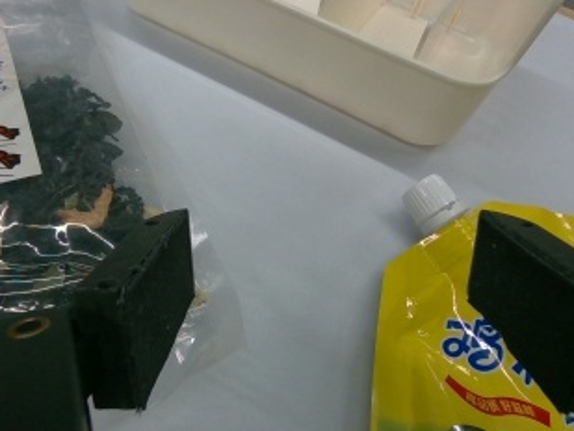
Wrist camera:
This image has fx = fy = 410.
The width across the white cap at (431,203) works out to 2 cm.
